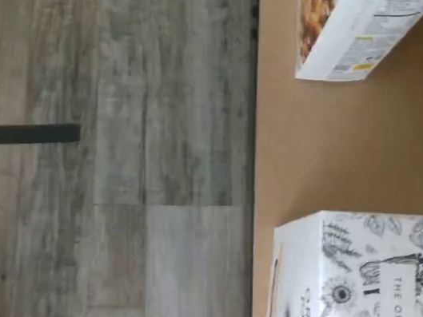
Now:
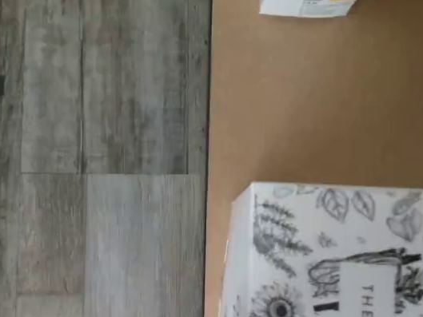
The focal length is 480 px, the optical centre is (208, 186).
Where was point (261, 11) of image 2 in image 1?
[296, 76]
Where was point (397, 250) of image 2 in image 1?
[416, 254]
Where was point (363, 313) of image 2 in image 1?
[395, 295]
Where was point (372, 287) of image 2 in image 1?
[400, 279]
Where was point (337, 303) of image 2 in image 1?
[378, 289]
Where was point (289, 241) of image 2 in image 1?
[347, 249]
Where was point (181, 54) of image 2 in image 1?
[225, 106]
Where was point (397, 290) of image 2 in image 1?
[417, 280]
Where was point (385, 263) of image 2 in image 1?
[409, 263]
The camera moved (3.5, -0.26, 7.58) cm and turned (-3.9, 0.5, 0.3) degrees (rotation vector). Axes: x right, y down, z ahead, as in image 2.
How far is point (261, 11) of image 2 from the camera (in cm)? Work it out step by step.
In image 1: (296, 76)
Lens distortion: small
Corrected for the turn = (296, 76) rotated by (3.9, -0.5, -0.3) degrees = (293, 41)
Parallax in x = 293 - 261 = 32 px
Pixels from centre = 293 - 208 = 85 px
Depth = (focal length × move right - pixels from centre × move ahead) / parallax = (480 × 3.5 - 85 × 7.58) / 32 = (1680 - 644.3) / 32 = 1035.7 / 32 = 32.4 cm
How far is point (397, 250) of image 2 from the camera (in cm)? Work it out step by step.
In image 1: (416, 254)
Lens distortion: small
Corrected for the turn = (416, 254) rotated by (3.9, -0.5, -0.3) degrees = (410, 220)
Parallax in y = 220 - 250 = -30 px
Pixels from centre = 220 - 186 = 34 px
Depth = (focal length × move down - pixels from centre × move ahead) / parallax = (480 × (-0.26) - 34 × 7.58) / (-30) = (-124.8 - 257.72) / (-30) = -382.52 / (-30) = 12.8 cm
